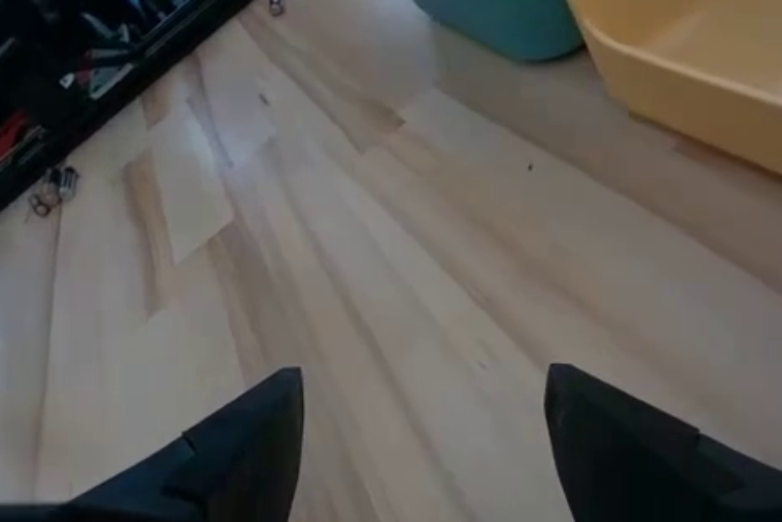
Q: In camera terms, does the TCP go up or down to point at the yellow bin at (756, 67)?
A: Up
Q: Check: the teal bin at (516, 20) lies to the left of the end effector? Return a boolean.
A: False
Q: Quick one: is the yellow bin at (756, 67) leftward of the tool tip? Return a boolean.
A: False
Q: In the wrist cam, what up/down offset separates the end effector's pointing axis from the teal bin at (516, 20)?
A: Up: 8.0 centimeters
Q: How far ahead along the tool axis is the teal bin at (516, 20) from the TCP?
A: About 13.7 centimeters
